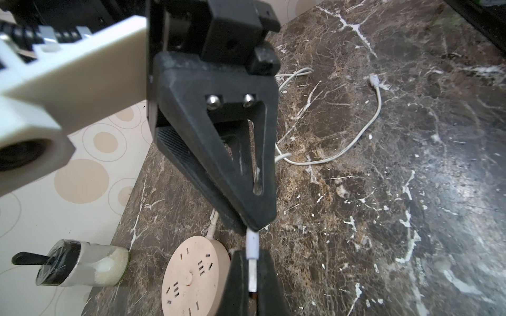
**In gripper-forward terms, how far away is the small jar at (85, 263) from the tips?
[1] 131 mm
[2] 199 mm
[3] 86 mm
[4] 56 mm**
1

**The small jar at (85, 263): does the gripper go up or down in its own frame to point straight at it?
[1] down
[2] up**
1

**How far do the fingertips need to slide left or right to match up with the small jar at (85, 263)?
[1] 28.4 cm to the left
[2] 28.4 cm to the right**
1

